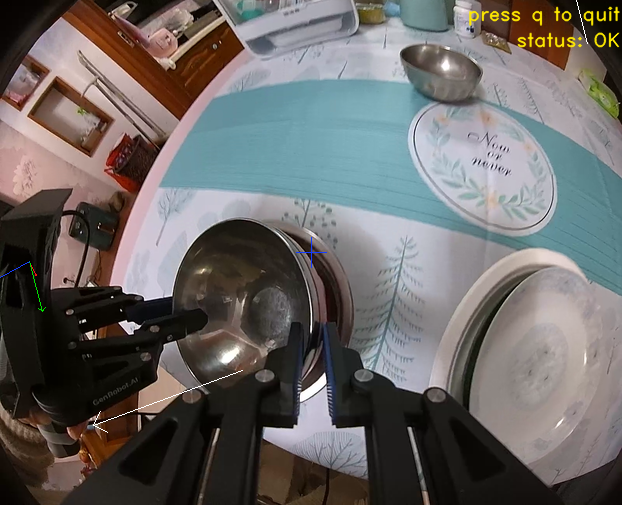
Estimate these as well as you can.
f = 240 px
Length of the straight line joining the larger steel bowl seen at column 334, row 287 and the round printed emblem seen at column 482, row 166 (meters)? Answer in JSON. {"result_m": 0.211}
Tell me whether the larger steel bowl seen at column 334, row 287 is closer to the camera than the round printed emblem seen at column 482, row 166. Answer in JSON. {"result": true}
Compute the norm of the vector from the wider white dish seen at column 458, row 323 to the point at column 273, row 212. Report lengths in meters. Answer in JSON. {"result_m": 0.209}
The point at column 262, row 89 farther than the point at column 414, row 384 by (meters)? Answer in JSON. {"result_m": 0.157}
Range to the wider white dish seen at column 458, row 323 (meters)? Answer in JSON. {"result_m": 0.156}
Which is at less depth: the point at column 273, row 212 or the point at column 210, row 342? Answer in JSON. {"result": "point at column 210, row 342"}
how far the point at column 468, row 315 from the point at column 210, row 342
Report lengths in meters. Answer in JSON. {"result_m": 0.198}
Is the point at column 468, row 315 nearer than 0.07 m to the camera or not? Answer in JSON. {"result": false}
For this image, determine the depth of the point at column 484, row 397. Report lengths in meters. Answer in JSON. {"result_m": 0.145}
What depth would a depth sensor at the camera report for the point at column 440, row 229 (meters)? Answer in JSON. {"result_m": 0.193}
